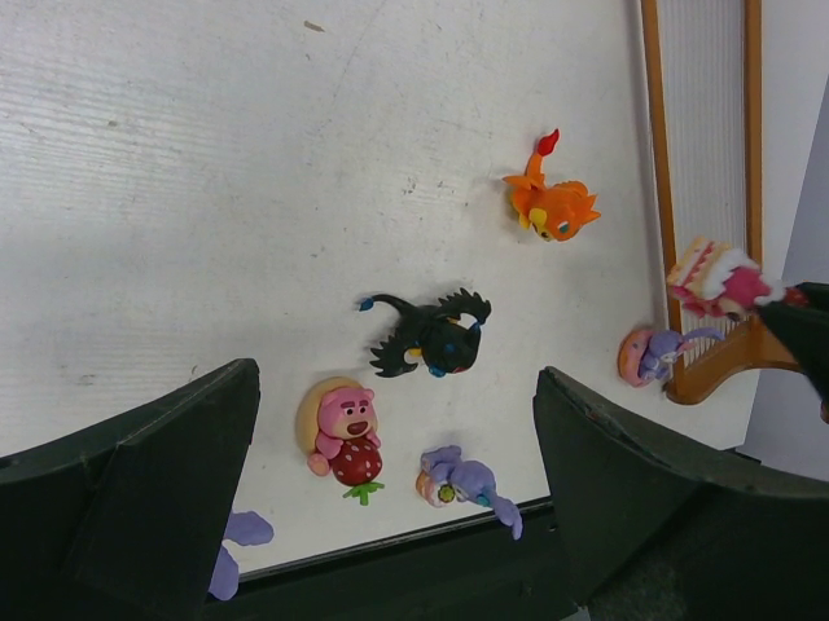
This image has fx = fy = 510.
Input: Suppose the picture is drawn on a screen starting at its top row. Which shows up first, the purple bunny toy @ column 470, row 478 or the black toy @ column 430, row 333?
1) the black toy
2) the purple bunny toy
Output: 1) the black toy
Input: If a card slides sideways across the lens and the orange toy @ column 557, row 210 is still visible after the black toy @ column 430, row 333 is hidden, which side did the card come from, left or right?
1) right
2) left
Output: 2) left
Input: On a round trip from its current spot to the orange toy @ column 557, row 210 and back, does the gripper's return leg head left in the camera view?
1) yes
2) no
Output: 1) yes
